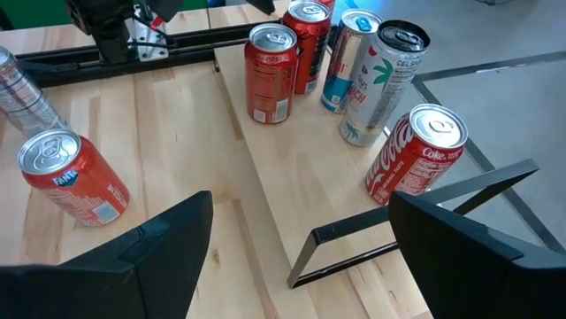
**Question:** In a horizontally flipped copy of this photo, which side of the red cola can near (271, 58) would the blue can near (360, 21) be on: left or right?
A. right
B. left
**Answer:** B.

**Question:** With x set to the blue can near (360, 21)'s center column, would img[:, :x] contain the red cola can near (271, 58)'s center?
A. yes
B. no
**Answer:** A.

